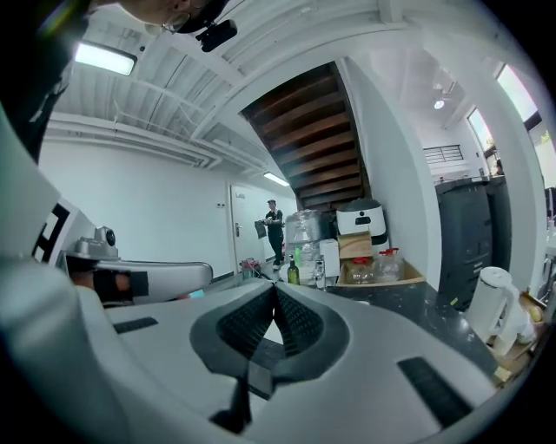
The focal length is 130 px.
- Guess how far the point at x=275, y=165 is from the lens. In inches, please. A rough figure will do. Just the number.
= 129
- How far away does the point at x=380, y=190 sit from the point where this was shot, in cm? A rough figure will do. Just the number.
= 142
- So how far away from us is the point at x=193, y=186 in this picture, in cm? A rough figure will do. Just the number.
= 211
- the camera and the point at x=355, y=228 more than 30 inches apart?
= Yes
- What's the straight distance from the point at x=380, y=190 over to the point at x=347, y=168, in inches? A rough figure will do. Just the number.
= 26
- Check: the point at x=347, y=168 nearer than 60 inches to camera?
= No
